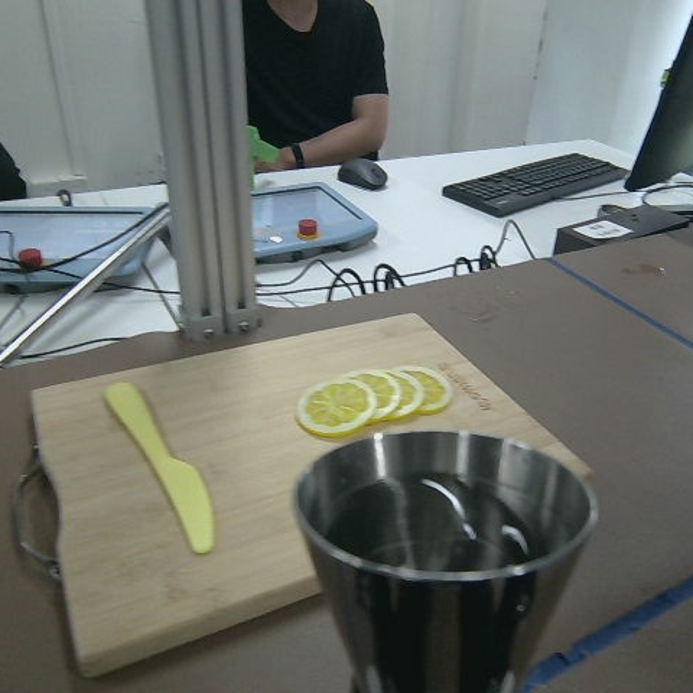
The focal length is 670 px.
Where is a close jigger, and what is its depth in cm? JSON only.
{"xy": [445, 537], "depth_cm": 12.7}
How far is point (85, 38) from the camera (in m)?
2.085
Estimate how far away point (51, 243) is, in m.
0.903
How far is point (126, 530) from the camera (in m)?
0.384
